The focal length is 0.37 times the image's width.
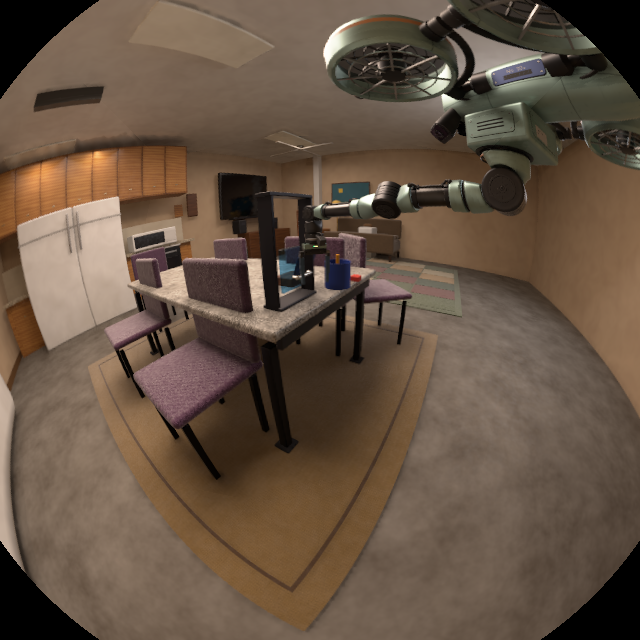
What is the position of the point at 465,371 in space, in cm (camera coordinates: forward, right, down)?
(163.2, 119.1, 42.2)

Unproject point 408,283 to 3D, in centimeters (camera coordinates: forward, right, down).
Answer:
(381.1, 152.5, -62.9)

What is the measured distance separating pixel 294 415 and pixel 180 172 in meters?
5.049

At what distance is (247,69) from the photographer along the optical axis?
1586 millimetres

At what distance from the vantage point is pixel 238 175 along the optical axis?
5.525 metres

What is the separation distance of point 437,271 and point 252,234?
4.655 metres

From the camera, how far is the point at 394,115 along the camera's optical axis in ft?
9.976

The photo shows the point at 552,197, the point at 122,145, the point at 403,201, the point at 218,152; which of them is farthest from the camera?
the point at 218,152

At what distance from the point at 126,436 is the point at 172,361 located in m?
0.748

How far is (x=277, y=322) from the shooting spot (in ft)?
2.654

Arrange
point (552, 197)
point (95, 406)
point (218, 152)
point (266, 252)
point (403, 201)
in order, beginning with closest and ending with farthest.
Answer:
point (403, 201)
point (266, 252)
point (95, 406)
point (552, 197)
point (218, 152)

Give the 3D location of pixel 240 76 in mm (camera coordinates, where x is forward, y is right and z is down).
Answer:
(1714, -1028, -3150)

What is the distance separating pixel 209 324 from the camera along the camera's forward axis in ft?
3.534

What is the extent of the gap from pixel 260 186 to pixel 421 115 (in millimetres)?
5128

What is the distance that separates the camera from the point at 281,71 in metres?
1.745

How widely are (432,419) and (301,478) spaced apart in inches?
33.55

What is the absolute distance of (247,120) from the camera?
319.3 centimetres

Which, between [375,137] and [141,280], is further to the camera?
[375,137]

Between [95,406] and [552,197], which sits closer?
[95,406]

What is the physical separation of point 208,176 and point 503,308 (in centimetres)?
716.5

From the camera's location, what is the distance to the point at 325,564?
21.39 inches

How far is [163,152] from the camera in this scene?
3.049m

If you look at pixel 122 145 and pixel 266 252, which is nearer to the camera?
pixel 266 252
